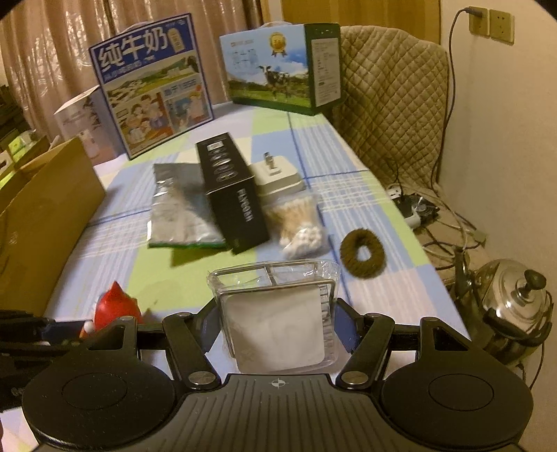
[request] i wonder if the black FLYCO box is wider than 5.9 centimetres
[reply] No.
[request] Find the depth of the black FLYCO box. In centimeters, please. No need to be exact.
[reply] 22 centimetres.
